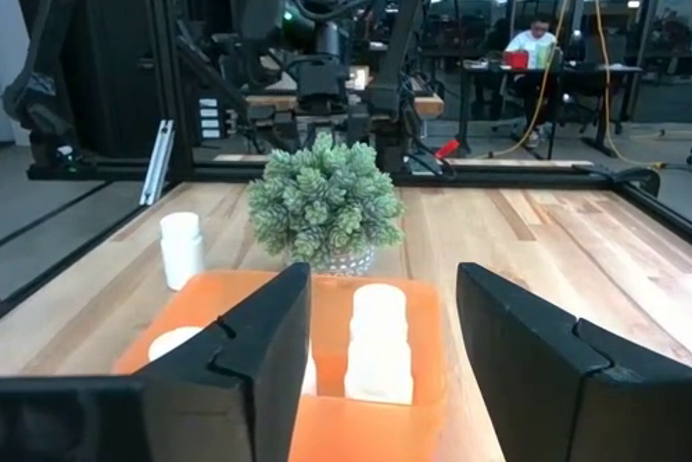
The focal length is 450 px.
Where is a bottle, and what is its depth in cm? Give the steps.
Position in the image: (179, 225)
Edges: (163, 253), (203, 248)
Apparent size = √((203 - 163)² + (253 - 248)²) = 40 px
Real size ≈ 3.7 cm
Distance = focal length · real size / apparent size = 450 · 3.7 / 40 = 41.6 cm
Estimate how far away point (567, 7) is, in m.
3.560
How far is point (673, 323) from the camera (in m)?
0.398
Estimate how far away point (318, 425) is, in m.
0.233
